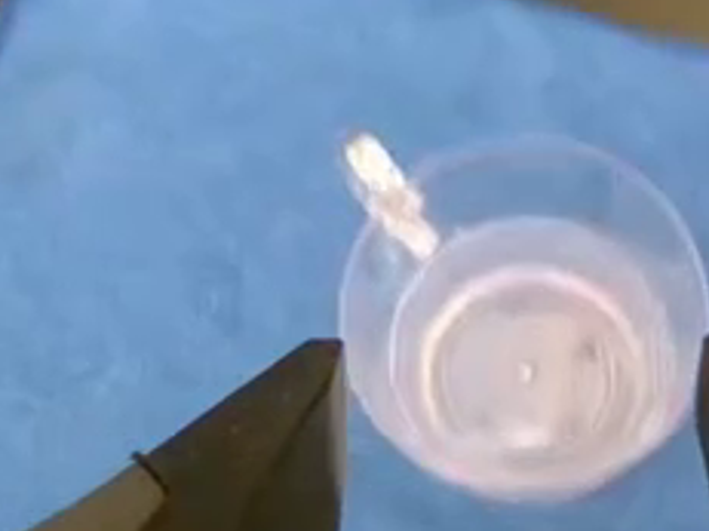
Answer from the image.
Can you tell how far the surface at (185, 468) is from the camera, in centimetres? 7.4
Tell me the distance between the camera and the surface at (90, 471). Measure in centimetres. 29.3
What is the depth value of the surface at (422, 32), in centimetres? 31.8
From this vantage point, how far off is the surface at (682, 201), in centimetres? 28.5
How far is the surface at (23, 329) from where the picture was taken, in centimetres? 31.0
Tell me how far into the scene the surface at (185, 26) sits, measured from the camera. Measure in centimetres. 33.3
